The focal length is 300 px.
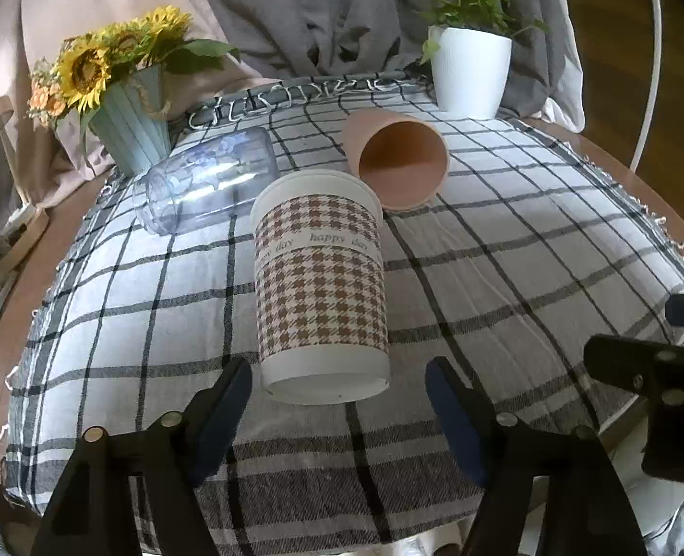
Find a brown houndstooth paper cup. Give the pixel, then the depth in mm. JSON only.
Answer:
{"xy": [320, 280], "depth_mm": 107}

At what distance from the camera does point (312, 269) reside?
10.9 centimetres

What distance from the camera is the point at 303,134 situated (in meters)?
0.37

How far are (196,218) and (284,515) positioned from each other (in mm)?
226

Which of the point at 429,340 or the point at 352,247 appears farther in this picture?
the point at 429,340

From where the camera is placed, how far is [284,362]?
0.10m

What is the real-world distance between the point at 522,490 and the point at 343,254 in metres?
0.10

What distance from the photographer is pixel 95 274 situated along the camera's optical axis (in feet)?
0.69

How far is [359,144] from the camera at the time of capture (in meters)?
0.19

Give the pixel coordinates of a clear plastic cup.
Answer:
[208,179]

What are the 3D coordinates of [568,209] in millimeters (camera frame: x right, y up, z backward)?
(221, 68, -220)

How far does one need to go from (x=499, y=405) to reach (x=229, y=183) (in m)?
0.23

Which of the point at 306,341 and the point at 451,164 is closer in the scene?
the point at 306,341

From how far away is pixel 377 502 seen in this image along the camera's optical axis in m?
0.10

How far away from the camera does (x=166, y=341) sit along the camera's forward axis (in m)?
0.16

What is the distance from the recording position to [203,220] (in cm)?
23.7

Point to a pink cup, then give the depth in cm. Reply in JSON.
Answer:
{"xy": [397, 163], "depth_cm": 25.2}

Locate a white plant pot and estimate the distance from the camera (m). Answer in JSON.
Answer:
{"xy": [472, 74], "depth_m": 0.343}

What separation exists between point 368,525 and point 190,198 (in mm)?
234

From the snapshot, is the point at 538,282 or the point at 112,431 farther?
the point at 538,282

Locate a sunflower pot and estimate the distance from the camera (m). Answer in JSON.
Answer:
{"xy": [126, 112], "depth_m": 0.291}

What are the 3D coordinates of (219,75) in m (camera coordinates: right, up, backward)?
(-0.231, 0.386, -0.428)
